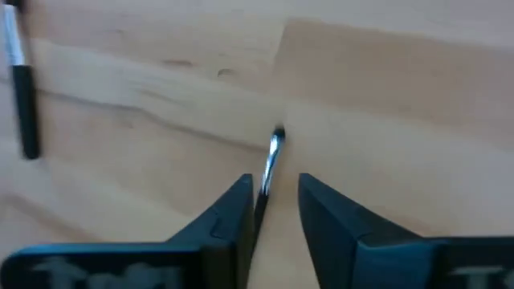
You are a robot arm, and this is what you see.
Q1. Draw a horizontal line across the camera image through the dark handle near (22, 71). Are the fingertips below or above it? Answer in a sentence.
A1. The fingertips appear below the dark handle near (22, 71) in the camera image.

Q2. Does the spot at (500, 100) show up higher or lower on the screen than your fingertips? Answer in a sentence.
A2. The spot at (500, 100) is higher in the camera image.

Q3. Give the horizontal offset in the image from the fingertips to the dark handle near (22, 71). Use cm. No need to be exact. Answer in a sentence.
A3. The left-right offset of the dark handle near (22, 71) with respect to the end effector is 19 cm to the left.

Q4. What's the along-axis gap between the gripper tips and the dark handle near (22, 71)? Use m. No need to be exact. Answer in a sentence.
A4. Depth-wise, along the approach, the dark handle near (22, 71) lies in front of the fingers by 0.11 m.

